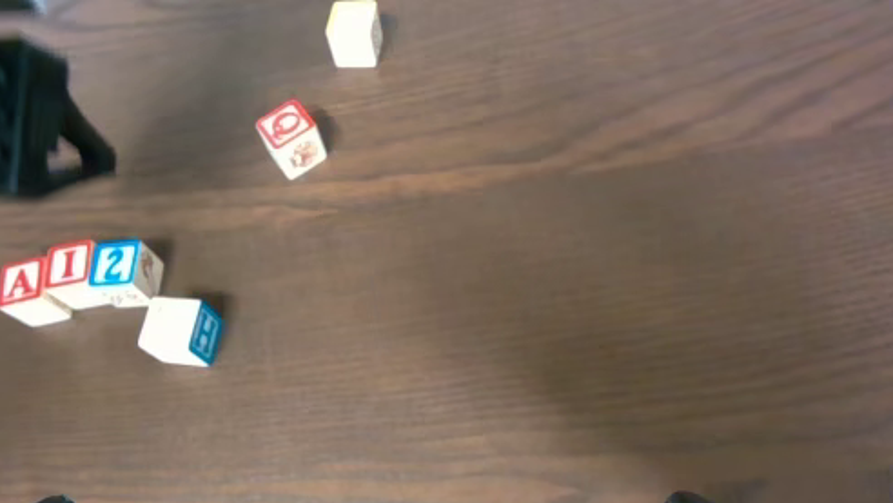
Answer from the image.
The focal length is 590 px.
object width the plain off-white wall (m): no plain off-white wall in view
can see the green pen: 0
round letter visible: 1
